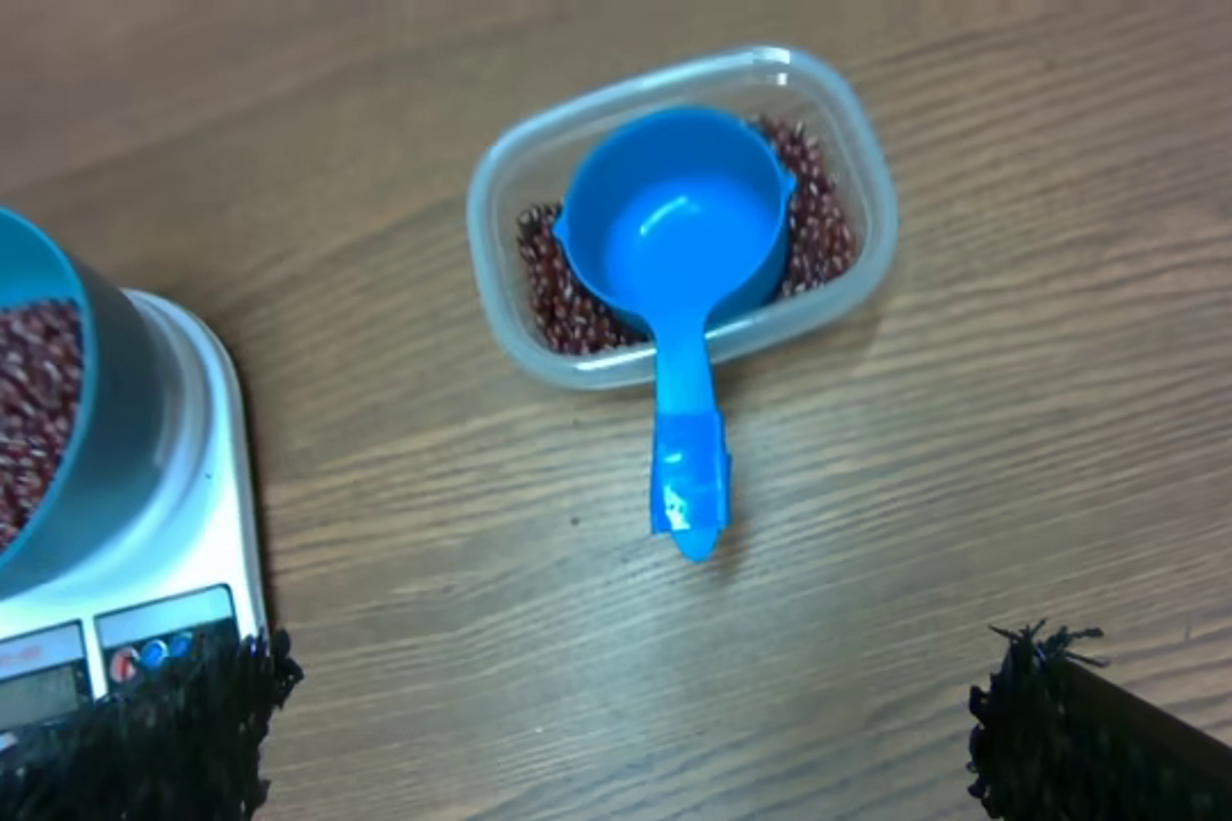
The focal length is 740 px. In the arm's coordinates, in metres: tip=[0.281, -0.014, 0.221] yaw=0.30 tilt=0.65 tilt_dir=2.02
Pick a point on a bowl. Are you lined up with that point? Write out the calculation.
Bowl: at (117, 391)
Where the gripper would land if it went straight down: (701, 603)
Offset right in the image ≈ -0.217 m
Offset up in the image ≈ 0.079 m
Image right, in the arm's axes = (cos(yaw), sin(yaw)) = (cos(0.30), sin(0.30)) = (0.955, 0.296)
Image up, in the arm's axes = (-sin(yaw), cos(yaw)) = (-0.296, 0.955)
Move = offset right × image right + offset up × image up = -0.217 × (0.955, 0.296) + 0.079 × (-0.296, 0.955) = (-0.231, 0.011) m
New position = tip + move = (0.281, -0.014) + (-0.231, 0.011) = (0.050, -0.003) m
Distance to move = √((-0.231)² + 0.011²) = 0.231 m
Lined up (within 0.02 m)? 0.231 ≥ 0.02, so no
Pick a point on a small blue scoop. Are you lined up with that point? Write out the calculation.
Small blue scoop: at (678, 217)
Where the gripper would land if it went straight down: (701, 603)
Offset right in the image ≈ -0.006 m
Offset up in the image ≈ 0.165 m
Image right, in the arm's axes = (cos(yaw), sin(yaw)) = (cos(0.30), sin(0.30)) = (0.955, 0.296)
Image up, in the arm's axes = (-sin(yaw), cos(yaw)) = (-0.296, 0.955)
Move = offset right × image right + offset up × image up = -0.006 × (0.955, 0.296) + 0.165 × (-0.296, 0.955) = (-0.055, 0.156) m
New position = tip + move = (0.281, -0.014) + (-0.055, 0.156) = (0.226, 0.142) m
Distance to move = √((-0.055)² + 0.156²) = 0.165 m
Lined up (within 0.02 m)? 0.165 ≥ 0.02, so no
